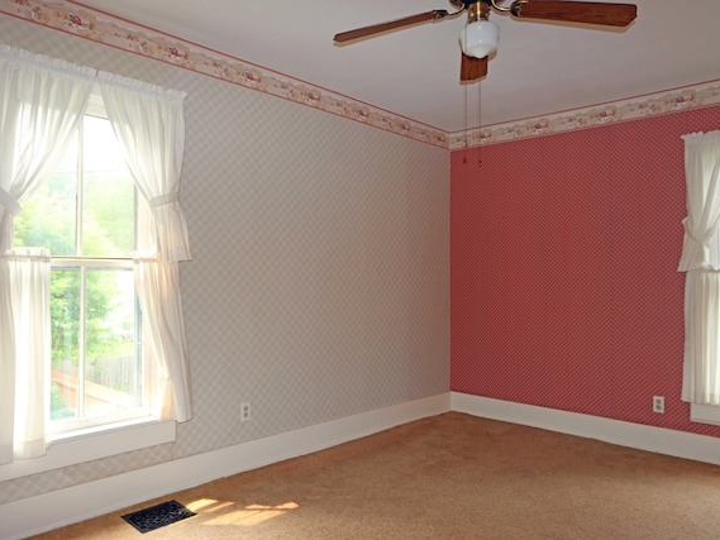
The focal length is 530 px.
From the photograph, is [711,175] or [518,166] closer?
[711,175]

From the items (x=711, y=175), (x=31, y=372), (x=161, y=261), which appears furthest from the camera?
(x=711, y=175)

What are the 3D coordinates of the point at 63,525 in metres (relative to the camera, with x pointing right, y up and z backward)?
(-1.52, -1.31, -2.76)

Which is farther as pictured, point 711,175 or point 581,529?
point 711,175

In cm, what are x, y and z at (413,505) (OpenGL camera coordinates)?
(31, -135, -303)

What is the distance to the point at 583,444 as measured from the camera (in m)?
4.13

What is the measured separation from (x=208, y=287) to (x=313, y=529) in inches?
61.8

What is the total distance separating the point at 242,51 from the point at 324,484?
280 cm

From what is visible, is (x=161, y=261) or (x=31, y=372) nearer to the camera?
(x=31, y=372)

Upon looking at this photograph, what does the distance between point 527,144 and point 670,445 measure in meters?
2.72

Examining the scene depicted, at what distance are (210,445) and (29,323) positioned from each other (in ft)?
4.38

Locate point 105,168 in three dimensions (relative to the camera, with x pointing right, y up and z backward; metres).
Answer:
(-1.46, 0.58, -3.08)

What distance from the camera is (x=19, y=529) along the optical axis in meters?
2.63

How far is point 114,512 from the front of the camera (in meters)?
2.92

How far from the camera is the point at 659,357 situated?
4.03 meters

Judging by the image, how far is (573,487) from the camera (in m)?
3.28

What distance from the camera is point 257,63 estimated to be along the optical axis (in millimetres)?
3620

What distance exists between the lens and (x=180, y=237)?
10.4 feet

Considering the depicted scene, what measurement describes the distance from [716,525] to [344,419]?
2.50m

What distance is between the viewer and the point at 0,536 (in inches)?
101

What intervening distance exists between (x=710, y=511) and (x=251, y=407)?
9.30 feet

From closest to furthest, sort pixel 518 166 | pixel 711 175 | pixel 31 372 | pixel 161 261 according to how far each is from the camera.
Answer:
pixel 31 372 → pixel 161 261 → pixel 711 175 → pixel 518 166

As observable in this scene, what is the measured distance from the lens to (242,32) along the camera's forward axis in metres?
3.12
